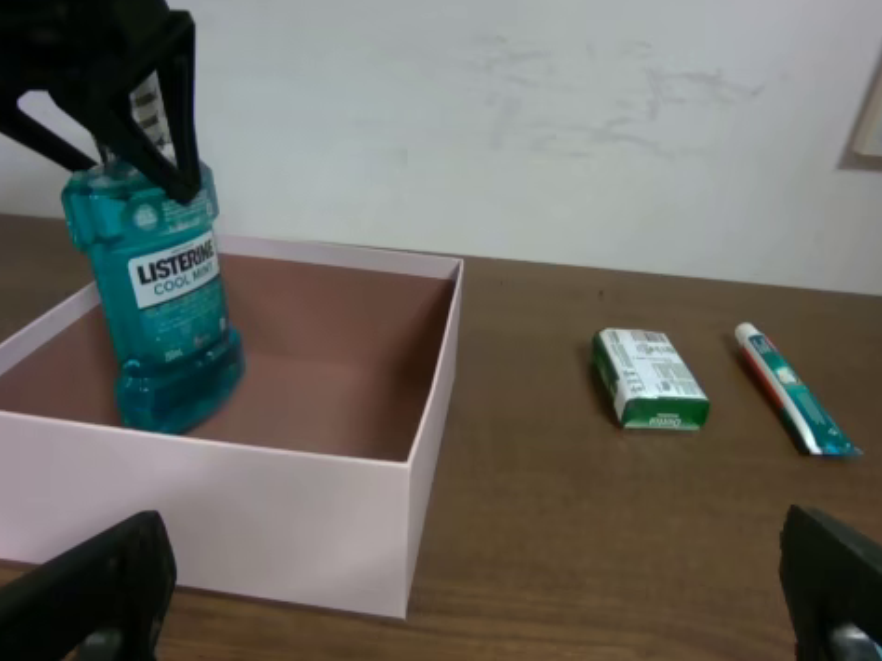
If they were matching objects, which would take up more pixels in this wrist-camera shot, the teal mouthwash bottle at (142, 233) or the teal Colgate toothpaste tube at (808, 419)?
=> the teal mouthwash bottle
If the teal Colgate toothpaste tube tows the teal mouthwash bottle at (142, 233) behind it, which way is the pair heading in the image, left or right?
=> right
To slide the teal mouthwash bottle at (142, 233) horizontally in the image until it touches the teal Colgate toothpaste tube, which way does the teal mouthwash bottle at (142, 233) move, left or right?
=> right
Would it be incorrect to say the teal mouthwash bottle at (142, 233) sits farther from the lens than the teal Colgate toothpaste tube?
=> yes
